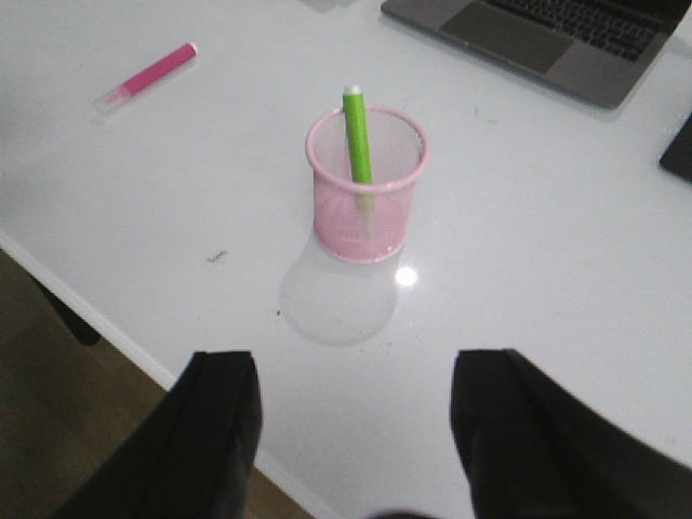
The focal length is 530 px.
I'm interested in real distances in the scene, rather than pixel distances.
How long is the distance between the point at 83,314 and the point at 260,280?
134 millimetres

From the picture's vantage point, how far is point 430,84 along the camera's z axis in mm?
571

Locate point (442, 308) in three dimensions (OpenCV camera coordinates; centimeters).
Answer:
(7.8, 4.8, 41.6)

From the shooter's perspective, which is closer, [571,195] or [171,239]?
[171,239]

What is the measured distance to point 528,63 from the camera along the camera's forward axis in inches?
22.92

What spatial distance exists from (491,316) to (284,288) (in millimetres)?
163

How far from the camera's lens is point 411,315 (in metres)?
0.411

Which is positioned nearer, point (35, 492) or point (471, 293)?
point (471, 293)

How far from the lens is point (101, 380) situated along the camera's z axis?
118.5 cm

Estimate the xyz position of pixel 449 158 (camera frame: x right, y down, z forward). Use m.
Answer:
(0.102, -0.085, 0.509)

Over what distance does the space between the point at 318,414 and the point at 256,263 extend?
0.134 metres

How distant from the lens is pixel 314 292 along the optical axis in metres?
0.422

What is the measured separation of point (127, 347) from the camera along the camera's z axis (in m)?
0.392

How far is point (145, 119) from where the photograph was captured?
0.530m

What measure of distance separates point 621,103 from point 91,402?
1.131 m

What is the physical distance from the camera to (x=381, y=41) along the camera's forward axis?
2.020 ft

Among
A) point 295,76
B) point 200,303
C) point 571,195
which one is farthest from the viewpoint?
point 295,76

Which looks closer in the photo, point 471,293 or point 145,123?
point 471,293

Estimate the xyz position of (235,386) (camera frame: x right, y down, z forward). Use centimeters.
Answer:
(-2.0, 2.6, 9.9)

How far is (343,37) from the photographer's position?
61.8 cm

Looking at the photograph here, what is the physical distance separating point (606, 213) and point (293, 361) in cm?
30.4

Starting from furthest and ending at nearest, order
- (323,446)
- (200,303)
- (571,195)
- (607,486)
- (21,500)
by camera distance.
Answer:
(21,500) > (571,195) > (200,303) > (323,446) > (607,486)

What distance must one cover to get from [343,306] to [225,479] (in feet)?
1.090
